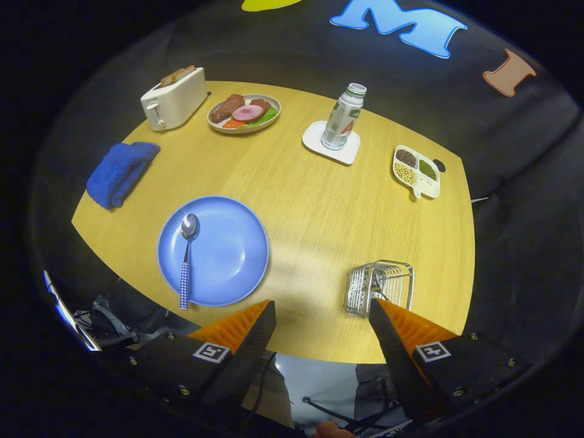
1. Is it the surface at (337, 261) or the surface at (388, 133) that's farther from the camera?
the surface at (388, 133)
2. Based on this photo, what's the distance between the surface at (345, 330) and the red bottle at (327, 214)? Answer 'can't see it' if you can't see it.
can't see it
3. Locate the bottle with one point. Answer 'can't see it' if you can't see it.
(344, 117)
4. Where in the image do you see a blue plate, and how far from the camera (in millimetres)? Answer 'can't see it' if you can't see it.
(230, 255), 318 mm
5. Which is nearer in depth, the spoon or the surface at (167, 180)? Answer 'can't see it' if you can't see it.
the spoon
